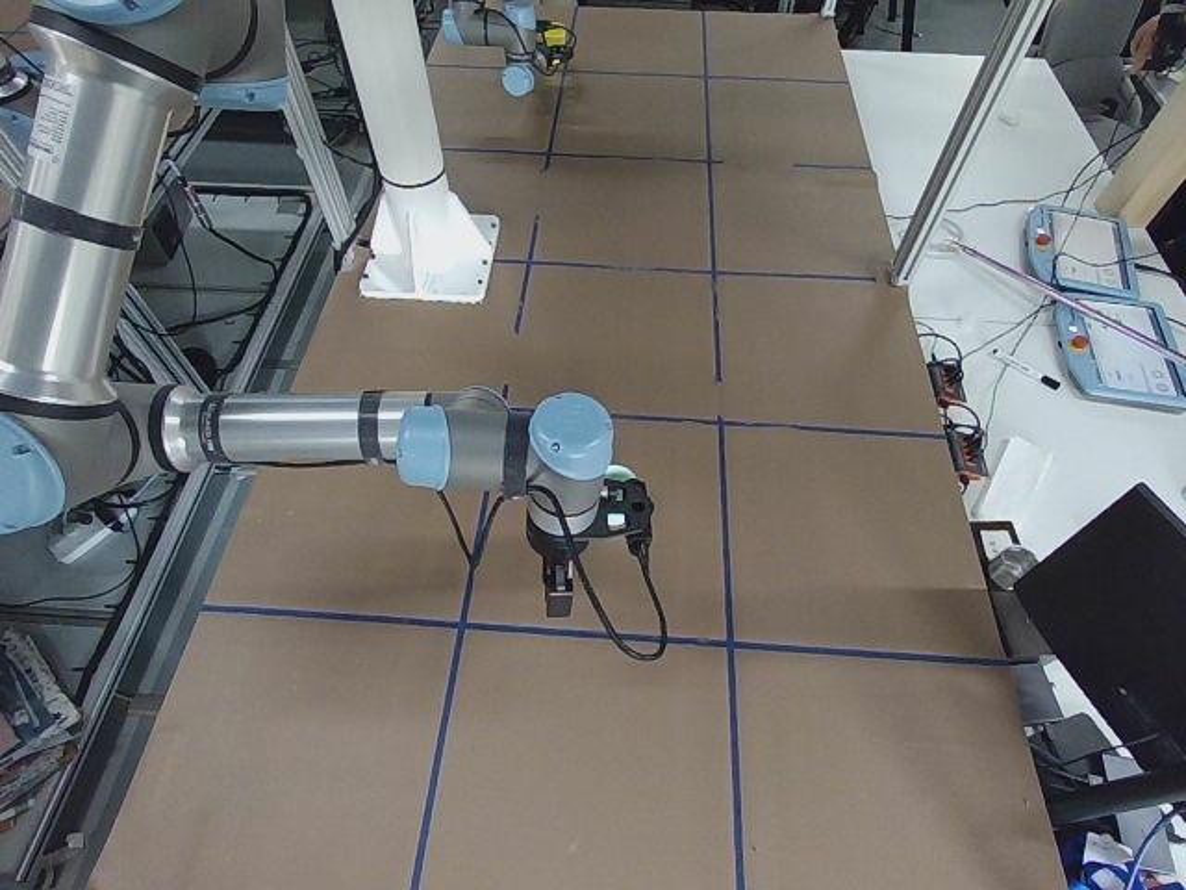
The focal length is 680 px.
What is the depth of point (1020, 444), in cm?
132.2
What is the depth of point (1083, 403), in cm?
139.6
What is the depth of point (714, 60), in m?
2.00
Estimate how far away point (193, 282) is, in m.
2.46
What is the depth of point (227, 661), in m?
0.99
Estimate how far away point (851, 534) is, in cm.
111.2
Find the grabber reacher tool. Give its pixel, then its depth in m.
(999, 264), 1.642 m
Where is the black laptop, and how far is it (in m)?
(1110, 599), 0.824 m
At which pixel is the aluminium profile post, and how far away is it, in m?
(1020, 38), 1.017 m
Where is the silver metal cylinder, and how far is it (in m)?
(1010, 564), 1.099 m
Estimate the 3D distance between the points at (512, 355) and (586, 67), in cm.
110.6
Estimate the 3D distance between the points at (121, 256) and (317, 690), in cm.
64.5
